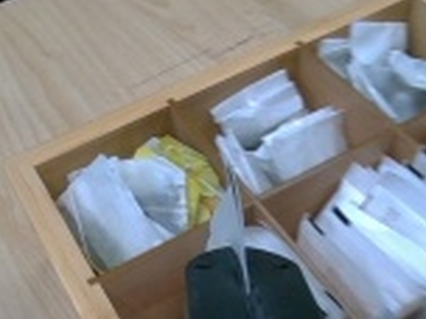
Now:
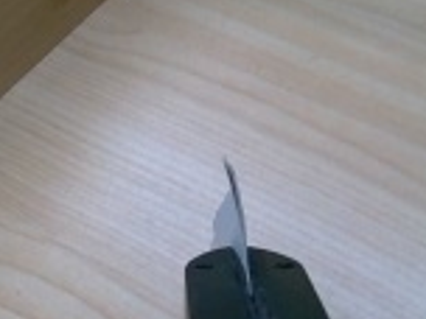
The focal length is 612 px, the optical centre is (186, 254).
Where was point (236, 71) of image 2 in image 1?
out of view
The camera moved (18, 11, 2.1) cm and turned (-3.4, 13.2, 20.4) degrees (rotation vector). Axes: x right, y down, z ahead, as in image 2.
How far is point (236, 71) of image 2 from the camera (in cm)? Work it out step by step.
Match in image 1: out of view, so can't triangulate
Estimated depth ≈ 23.0 cm
